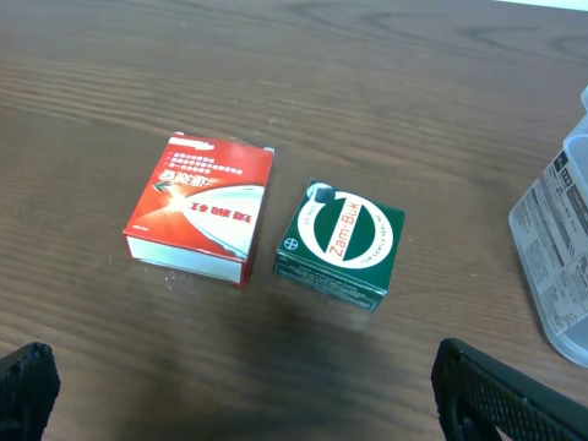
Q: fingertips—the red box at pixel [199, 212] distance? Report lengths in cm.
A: 14.2 cm.
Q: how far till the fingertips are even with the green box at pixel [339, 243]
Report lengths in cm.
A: 12.7 cm.
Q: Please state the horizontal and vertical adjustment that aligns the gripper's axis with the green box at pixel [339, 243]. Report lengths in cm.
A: Right 5.9 cm, down 3.8 cm.
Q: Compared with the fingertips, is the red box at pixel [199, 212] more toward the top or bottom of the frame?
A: Top.
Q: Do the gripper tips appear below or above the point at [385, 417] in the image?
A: Above.
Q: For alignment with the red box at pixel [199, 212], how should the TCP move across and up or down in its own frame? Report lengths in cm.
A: Left 2.1 cm, down 2.5 cm.
